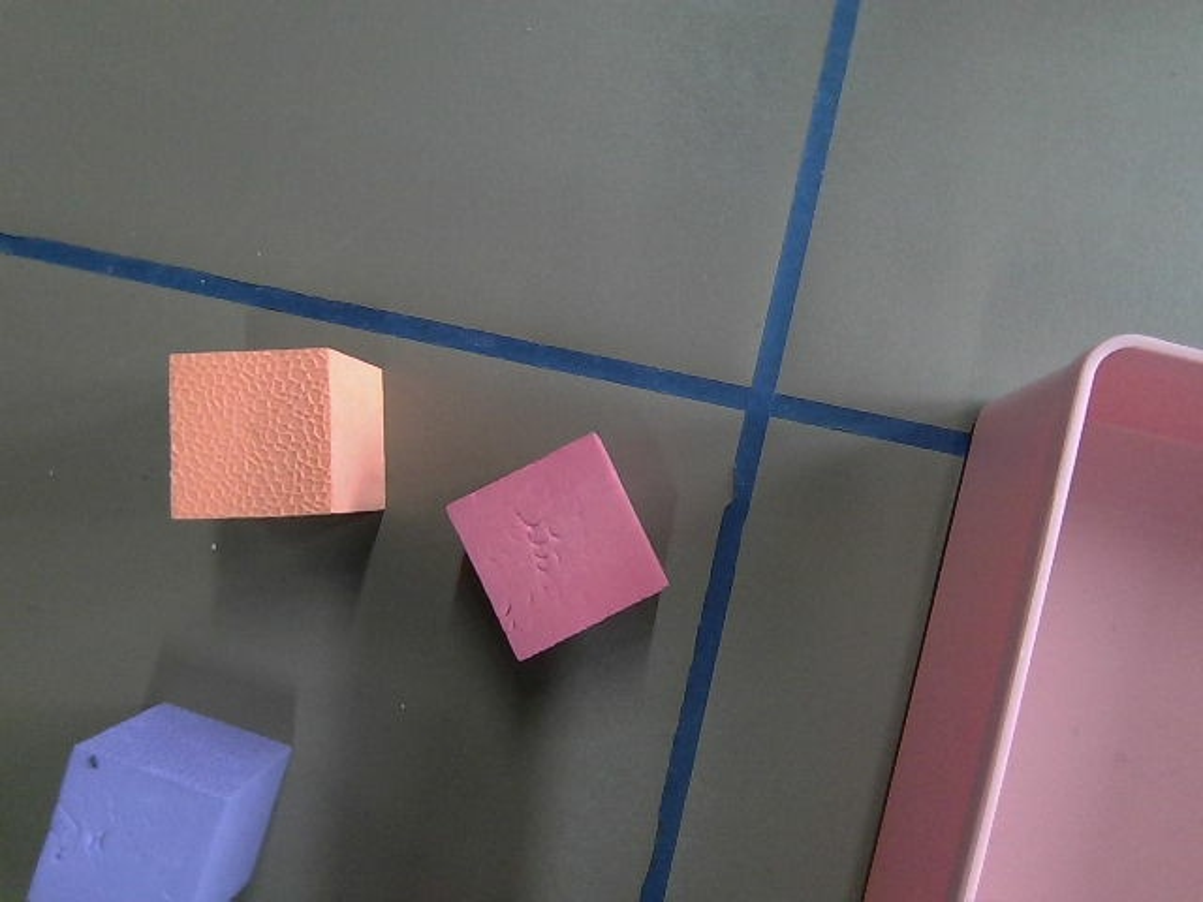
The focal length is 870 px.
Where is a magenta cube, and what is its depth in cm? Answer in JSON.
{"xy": [557, 570], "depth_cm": 30.8}
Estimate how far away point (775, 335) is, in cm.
36.4
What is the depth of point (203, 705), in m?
0.373
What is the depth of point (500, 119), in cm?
37.2
